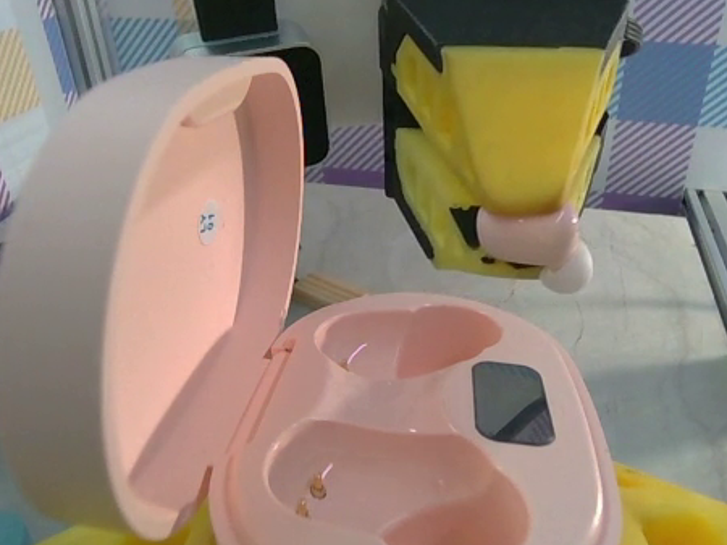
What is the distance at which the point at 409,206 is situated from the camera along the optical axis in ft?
0.592

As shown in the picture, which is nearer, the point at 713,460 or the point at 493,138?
the point at 493,138

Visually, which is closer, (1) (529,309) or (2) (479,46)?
(2) (479,46)

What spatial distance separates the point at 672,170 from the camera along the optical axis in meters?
0.696

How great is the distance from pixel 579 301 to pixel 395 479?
0.484m

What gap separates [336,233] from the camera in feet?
2.107

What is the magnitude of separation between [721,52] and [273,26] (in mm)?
610

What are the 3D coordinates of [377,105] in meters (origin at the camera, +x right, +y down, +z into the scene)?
(0.005, -0.054, 0.206)

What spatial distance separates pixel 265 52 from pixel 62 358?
138 millimetres

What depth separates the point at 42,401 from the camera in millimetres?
60

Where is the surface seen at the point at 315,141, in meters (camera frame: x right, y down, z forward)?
(-0.015, -0.041, 0.200)

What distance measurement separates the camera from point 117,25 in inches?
31.48

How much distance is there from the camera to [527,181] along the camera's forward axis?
123 mm

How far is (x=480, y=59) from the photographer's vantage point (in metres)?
0.126

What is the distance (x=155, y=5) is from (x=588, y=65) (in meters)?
0.764

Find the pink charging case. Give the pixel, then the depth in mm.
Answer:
(416, 508), 75 mm

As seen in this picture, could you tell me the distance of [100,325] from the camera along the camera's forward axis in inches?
2.31

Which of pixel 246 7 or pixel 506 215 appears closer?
pixel 506 215
